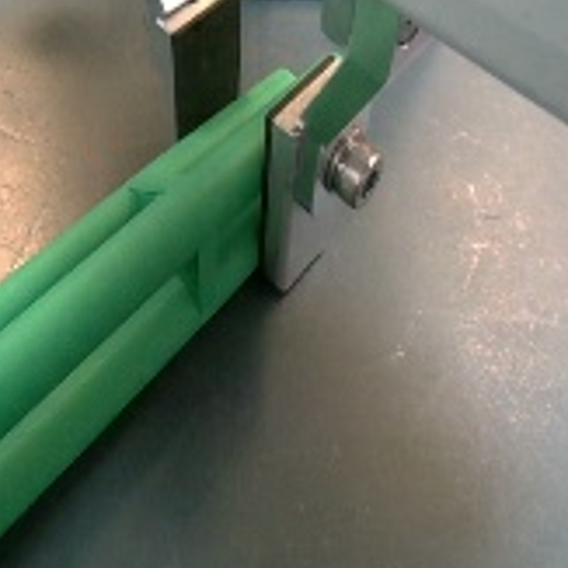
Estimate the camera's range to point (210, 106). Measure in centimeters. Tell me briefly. Somewhere near 14.3 cm.
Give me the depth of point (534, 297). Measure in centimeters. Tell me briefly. 15.2 cm.
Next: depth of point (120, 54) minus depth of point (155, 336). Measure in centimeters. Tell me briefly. By about 6.4 cm.
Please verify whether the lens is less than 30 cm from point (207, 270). yes
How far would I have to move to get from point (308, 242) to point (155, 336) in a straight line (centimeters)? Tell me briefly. I'd say 4.3 cm.
